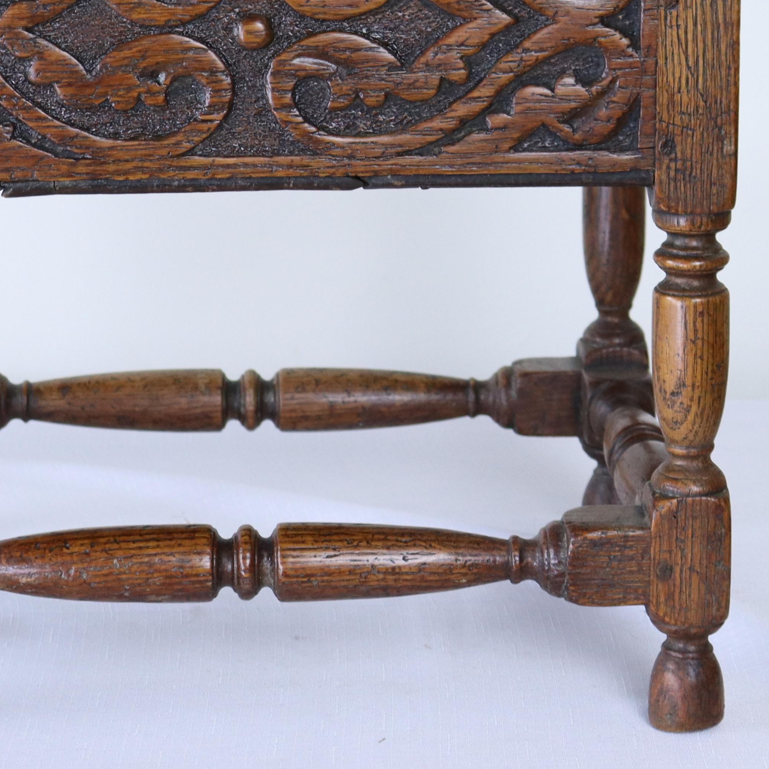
Prompt: Give your best guess for how wide the bun foot at (x=686, y=686) is.
Response: roughly 3.2 cm

Prompt: Camera distance of the small carved oak table at (x=241, y=88)?
Response: roughly 107.4 cm

Prompt: how far apart the drawer front at (x=249, y=31) and the wooden side rail at (x=250, y=565)
Response: roughly 24.1 cm

